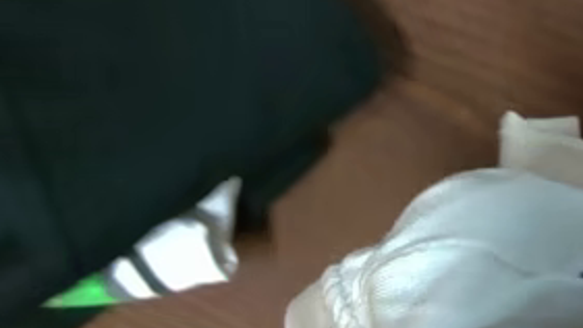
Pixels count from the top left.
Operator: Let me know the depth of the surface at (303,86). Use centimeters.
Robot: I'd say 26.1 cm.
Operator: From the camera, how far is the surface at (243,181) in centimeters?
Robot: The depth is 29.5 cm.
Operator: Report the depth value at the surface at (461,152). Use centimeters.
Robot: I'd estimate 31.5 cm.
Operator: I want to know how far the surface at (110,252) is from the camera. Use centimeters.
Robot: Roughly 23.7 cm from the viewpoint.
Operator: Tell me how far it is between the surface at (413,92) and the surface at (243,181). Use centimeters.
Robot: Roughly 9.8 cm.
